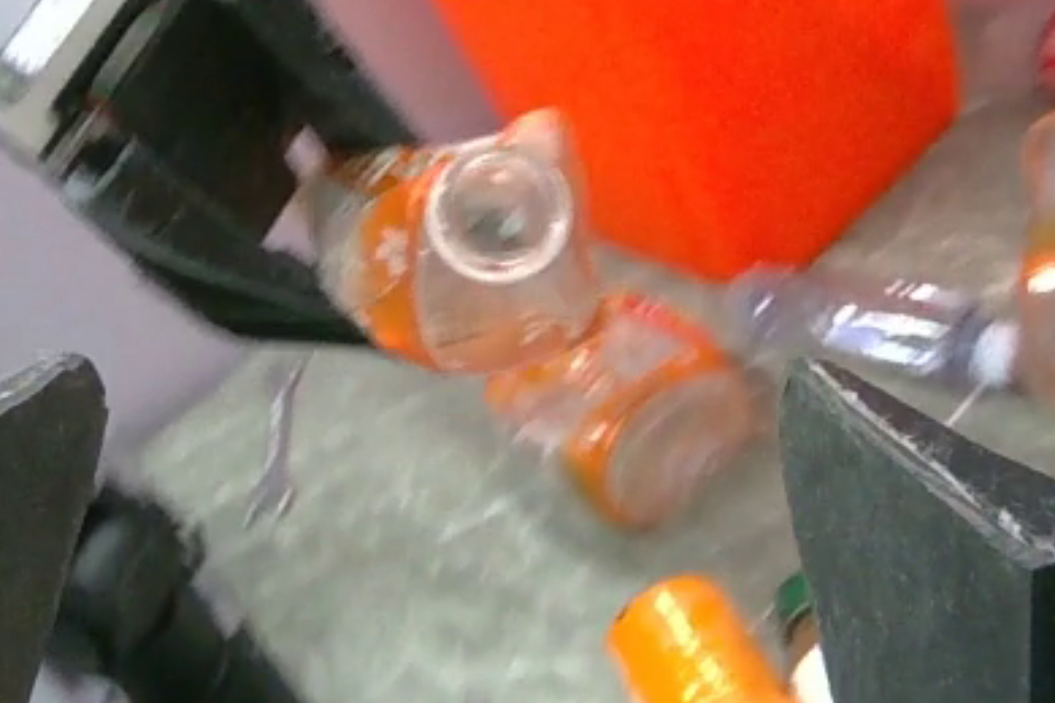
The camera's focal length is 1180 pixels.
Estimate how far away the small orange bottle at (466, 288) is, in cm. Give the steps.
Real size ≈ 5.8 cm
Edges: (430, 147), (487, 370)
Size in pixels = √((487 - 430)² + (370 - 147)²) = 230 px
Distance from the camera = focal length × real size / size in pixels = 1180 × 5.8 / 230 = 29.8 cm
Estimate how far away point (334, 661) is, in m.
0.66
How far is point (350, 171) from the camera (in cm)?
32.6
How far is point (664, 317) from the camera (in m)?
0.69
